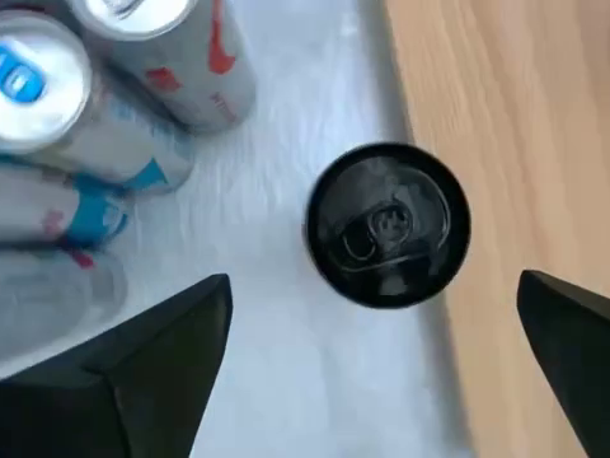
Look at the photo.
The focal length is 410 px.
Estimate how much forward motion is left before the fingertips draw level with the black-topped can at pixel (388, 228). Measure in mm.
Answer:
30 mm forward.
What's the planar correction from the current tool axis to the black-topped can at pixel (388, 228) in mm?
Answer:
Adjust 7 mm right and 9 mm up.
